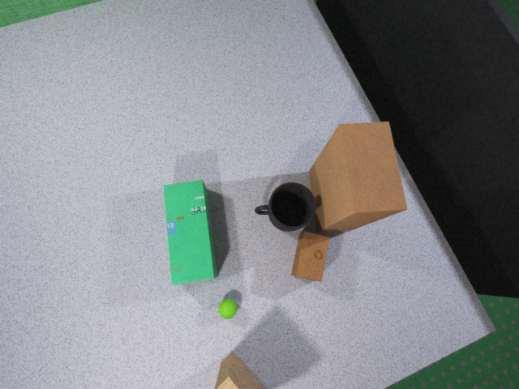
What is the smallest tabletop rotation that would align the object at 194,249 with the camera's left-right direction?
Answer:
81 degrees
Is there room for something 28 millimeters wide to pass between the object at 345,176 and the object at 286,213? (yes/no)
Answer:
no
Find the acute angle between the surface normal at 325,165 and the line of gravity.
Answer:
90 degrees
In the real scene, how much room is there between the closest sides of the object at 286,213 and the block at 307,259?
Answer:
9 millimeters
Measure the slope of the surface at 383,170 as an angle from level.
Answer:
0 degrees
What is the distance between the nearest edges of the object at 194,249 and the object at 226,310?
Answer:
50 millimeters
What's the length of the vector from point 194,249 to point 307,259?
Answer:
236 millimeters
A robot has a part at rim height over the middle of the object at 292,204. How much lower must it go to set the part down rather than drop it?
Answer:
96 millimeters
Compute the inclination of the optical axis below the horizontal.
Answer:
75 degrees
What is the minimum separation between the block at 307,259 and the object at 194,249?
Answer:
166 millimeters
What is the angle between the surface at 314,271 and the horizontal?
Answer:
0 degrees
